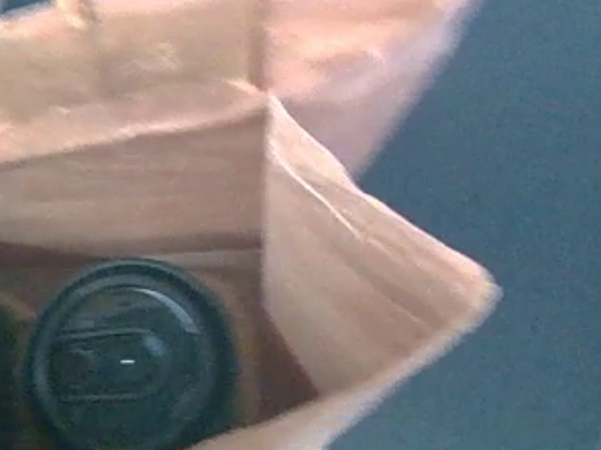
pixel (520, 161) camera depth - 50.7 cm
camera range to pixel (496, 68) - 52.9 cm
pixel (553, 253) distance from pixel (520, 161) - 6.0 cm
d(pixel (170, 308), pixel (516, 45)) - 32.6 cm
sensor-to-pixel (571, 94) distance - 52.8 cm
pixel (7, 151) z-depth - 19.9 cm
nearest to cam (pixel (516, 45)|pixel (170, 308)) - pixel (170, 308)
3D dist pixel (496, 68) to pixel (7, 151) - 39.5 cm
